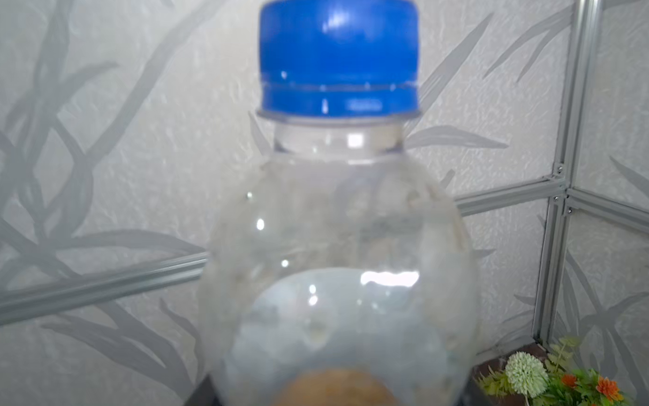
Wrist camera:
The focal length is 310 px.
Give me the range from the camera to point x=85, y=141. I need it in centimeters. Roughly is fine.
44 cm
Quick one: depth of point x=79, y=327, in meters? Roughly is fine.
0.52 m
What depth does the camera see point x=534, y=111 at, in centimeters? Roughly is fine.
62 cm
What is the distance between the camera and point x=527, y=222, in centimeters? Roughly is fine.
71 cm
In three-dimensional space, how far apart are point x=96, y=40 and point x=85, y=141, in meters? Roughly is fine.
0.12 m
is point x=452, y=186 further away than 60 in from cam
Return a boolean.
false
